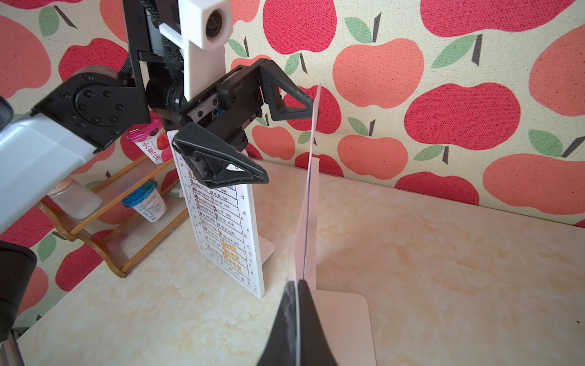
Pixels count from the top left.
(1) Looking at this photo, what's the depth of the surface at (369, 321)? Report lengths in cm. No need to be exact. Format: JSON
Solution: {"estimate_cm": 36}
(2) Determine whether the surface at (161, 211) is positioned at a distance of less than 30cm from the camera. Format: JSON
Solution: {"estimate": false}
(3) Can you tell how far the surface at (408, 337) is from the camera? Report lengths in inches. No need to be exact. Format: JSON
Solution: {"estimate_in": 13}
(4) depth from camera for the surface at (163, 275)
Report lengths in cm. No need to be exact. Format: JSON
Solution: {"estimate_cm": 53}
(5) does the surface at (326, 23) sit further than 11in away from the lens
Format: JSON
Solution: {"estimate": true}
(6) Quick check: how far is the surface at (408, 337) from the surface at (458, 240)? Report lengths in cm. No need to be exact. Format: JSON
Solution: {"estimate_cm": 22}
